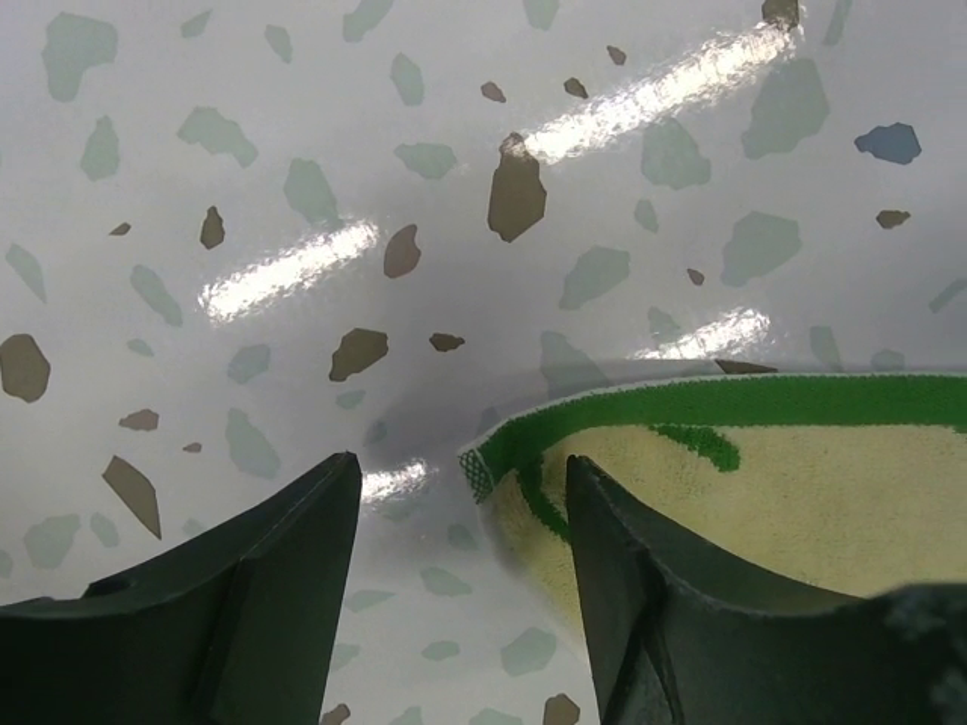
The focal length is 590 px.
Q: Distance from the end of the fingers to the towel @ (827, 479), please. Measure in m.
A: 0.104
